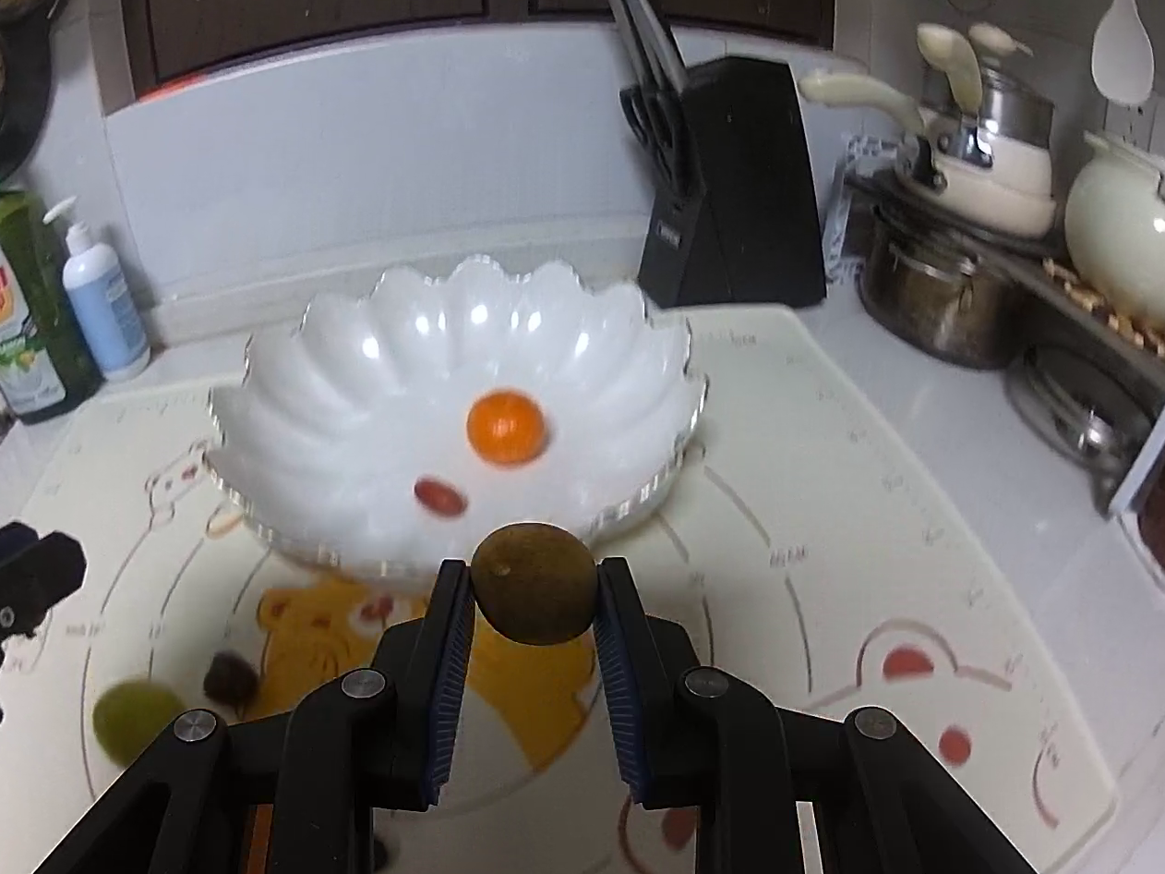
The width across the small orange works out to 1.8 in.
As for the red date and the white scalloped bowl, the farther away is the white scalloped bowl.
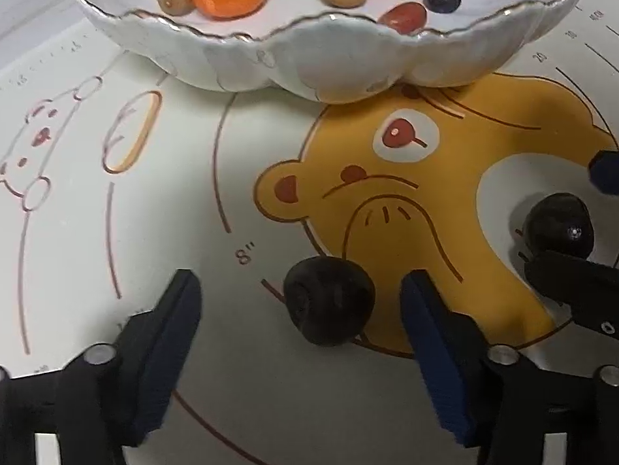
The width across the blueberry at column 328, row 294 works out to 1.0 in.
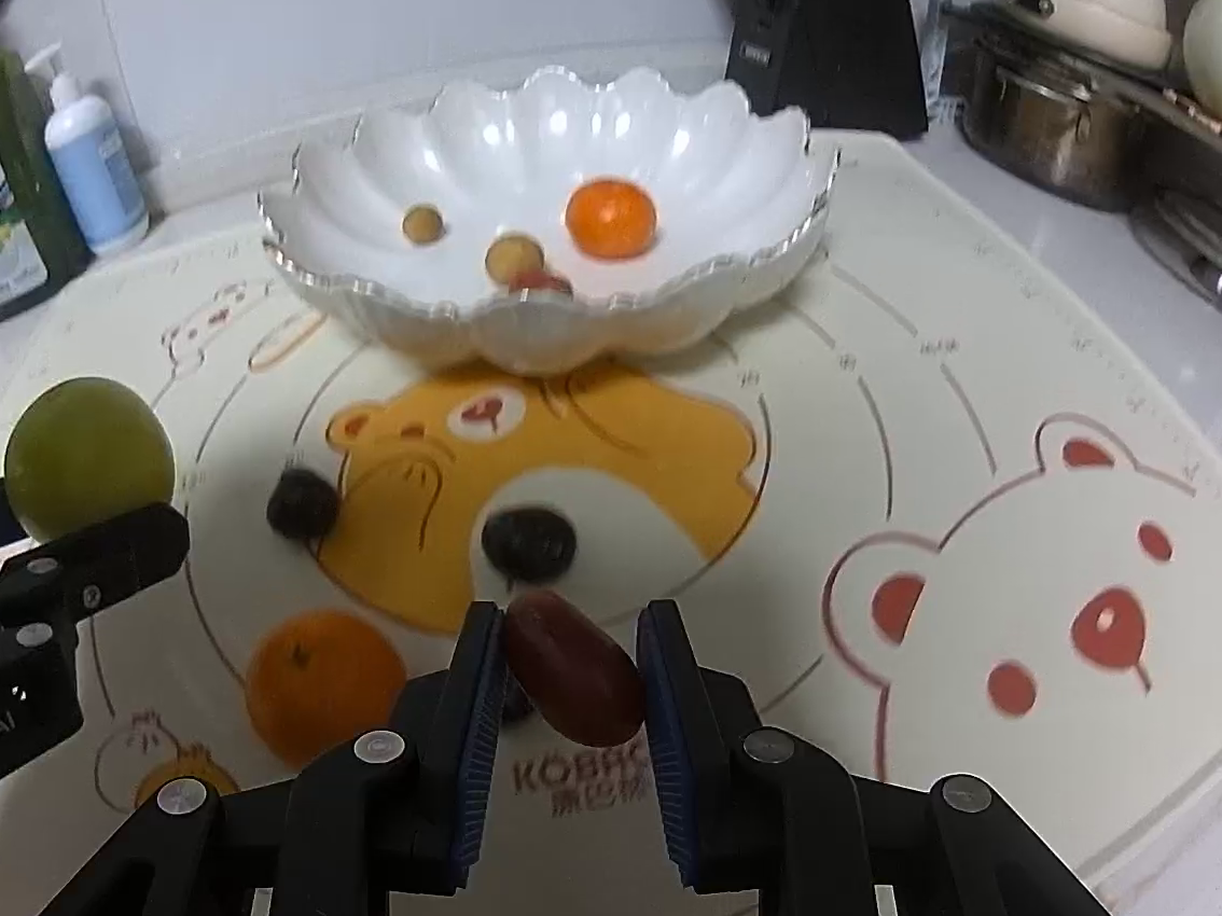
The width across the brown date works out to 0.7 in.
